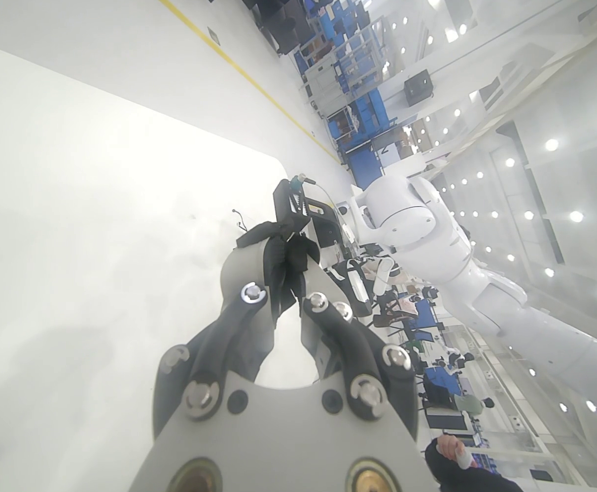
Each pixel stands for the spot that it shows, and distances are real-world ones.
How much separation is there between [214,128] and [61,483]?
1.811m

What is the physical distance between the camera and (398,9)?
6.026 metres

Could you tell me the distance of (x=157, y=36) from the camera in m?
1.338

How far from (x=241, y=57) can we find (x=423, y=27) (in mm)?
6696

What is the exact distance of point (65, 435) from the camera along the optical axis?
0.164 meters

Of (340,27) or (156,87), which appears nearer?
(156,87)

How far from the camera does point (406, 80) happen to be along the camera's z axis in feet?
19.391

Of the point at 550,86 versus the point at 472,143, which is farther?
the point at 472,143

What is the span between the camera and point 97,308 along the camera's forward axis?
206 mm

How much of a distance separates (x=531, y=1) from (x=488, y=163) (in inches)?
150.74

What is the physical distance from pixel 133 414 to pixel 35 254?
0.170 metres

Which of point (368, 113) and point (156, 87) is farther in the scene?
point (368, 113)

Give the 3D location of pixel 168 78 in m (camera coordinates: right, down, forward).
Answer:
(-0.798, -1.029, 1.314)

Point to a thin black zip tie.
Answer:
(238, 221)

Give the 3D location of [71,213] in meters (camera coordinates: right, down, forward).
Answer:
(-0.228, -0.032, 0.211)

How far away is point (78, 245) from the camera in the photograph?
208 mm

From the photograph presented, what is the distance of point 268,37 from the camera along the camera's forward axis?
3546mm

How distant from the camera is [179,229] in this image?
1.037ft
